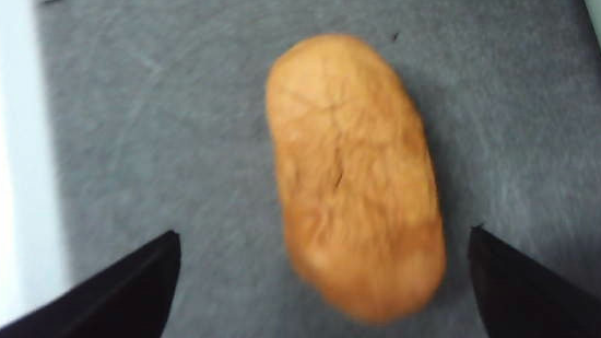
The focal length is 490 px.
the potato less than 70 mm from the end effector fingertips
yes
